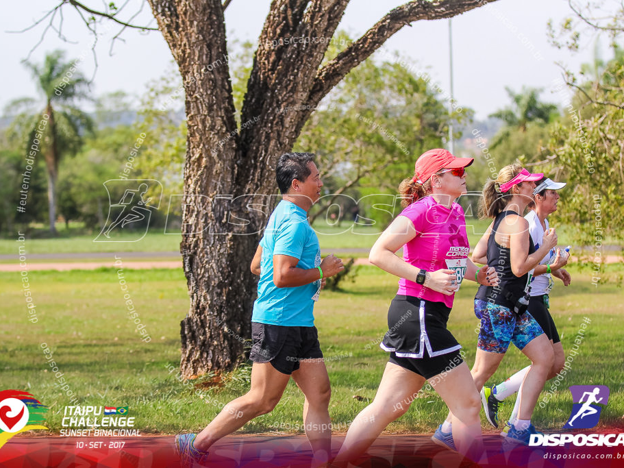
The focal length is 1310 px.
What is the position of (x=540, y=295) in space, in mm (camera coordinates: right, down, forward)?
(1665, 450, 9596)

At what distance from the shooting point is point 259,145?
12.9 metres

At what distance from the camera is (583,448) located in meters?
9.18

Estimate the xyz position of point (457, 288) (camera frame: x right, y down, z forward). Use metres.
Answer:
(0.80, 0.30, 7.26)

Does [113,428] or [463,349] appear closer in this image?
[113,428]

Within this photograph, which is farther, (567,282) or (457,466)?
(567,282)

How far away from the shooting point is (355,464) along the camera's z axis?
7703mm

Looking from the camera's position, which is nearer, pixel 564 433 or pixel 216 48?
pixel 564 433

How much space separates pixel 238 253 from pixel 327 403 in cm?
518

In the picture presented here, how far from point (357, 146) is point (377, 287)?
690cm

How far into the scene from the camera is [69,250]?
74420 millimetres

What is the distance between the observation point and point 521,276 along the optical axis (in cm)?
908

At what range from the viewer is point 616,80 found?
19.3 meters

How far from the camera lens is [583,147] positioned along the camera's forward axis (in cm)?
1486

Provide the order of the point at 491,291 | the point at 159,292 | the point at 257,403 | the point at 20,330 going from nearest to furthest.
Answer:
1. the point at 257,403
2. the point at 491,291
3. the point at 20,330
4. the point at 159,292

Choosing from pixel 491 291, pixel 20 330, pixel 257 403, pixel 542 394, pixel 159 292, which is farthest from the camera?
pixel 159 292

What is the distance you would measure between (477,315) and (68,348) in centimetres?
1136

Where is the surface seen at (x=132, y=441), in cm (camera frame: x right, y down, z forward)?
(-136, 158, 997)

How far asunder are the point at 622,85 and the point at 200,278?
23.3ft

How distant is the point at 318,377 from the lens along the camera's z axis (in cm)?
784

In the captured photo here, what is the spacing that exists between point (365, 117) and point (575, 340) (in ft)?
40.3

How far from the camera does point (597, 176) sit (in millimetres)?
16786

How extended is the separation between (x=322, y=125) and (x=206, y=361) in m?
16.9
